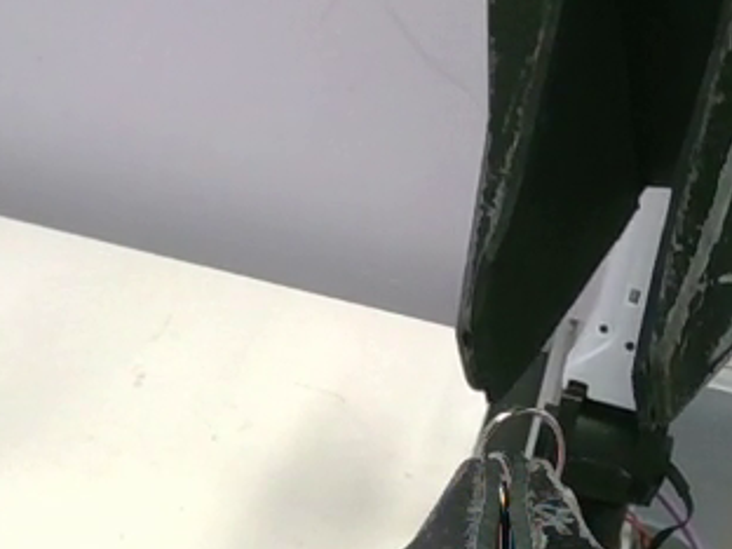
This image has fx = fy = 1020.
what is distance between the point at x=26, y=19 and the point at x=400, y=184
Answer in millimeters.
Estimated: 354mm.
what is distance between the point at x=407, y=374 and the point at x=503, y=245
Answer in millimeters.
Estimated: 687mm.
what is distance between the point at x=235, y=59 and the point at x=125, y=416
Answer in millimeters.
Estimated: 330mm.
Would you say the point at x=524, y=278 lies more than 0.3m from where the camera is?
Nope
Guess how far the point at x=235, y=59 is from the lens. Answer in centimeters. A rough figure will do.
About 91cm from the camera.
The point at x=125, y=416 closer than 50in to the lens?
Yep
